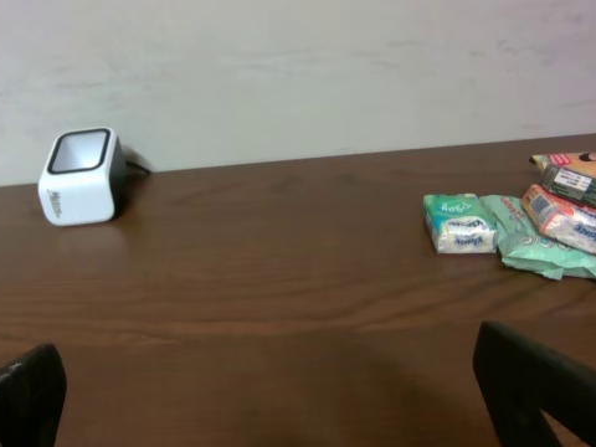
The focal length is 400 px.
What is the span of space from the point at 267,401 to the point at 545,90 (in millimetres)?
551

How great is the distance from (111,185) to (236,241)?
6.45 inches

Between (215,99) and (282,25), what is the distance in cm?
12.6

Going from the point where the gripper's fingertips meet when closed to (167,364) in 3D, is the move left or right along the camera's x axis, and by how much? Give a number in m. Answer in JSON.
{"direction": "left", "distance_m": 0.090}

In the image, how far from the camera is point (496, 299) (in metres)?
0.349

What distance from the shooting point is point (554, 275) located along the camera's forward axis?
36.2cm

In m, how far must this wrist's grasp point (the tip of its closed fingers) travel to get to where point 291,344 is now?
0.227

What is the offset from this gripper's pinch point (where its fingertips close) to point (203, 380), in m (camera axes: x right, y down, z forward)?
(-0.059, 0.079, 0.192)

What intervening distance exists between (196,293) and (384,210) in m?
0.236

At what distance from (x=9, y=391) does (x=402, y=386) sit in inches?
10.16

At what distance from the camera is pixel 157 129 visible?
0.545 meters

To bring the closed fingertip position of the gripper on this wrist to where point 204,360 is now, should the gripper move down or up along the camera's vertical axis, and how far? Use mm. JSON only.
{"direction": "down", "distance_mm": 70}

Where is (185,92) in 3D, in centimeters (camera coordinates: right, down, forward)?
(-14.9, -17.4, 52.0)

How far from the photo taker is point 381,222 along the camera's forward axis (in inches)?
17.99

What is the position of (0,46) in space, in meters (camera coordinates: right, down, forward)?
(-0.379, -0.226, 0.472)

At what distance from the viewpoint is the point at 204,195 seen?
0.533 metres

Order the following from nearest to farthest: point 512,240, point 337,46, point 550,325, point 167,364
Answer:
1. point 167,364
2. point 550,325
3. point 512,240
4. point 337,46

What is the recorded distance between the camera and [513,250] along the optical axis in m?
0.371

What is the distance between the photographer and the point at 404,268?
38.7 centimetres

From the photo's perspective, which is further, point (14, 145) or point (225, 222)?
point (14, 145)

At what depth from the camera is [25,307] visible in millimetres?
356

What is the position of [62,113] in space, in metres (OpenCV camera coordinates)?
(-0.323, -0.151, 0.521)

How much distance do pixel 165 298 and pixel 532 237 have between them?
330mm

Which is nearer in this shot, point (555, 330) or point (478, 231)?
point (555, 330)

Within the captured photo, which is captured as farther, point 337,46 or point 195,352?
point 337,46

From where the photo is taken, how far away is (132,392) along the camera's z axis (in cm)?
27.8

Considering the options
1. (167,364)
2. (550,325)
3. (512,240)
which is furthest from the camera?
(512,240)
